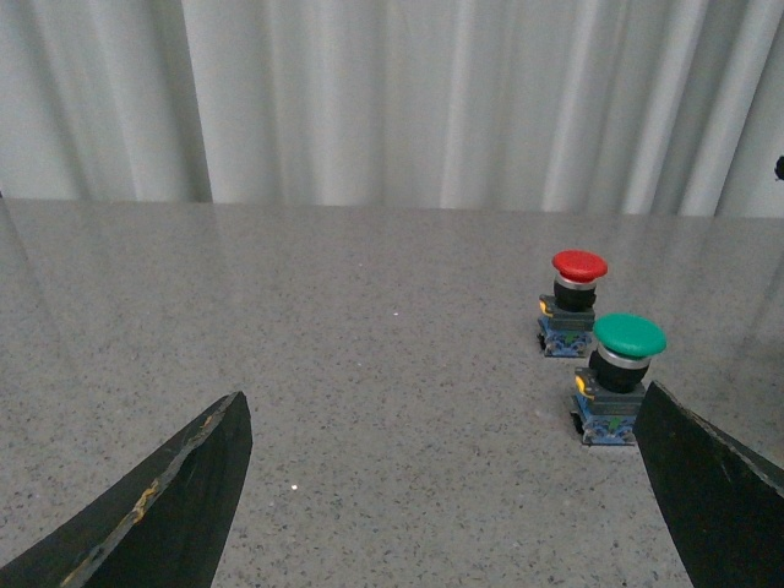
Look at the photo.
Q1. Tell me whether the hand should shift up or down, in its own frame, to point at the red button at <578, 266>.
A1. down

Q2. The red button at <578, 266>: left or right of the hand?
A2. right

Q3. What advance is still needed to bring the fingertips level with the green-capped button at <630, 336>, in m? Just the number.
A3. 0.143

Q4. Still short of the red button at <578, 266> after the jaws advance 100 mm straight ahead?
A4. Yes.

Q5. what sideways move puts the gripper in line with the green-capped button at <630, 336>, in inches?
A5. 4.8 right

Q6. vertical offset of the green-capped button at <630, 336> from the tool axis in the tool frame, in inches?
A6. 3.1 down

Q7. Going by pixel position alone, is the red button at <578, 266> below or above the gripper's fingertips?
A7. Above.

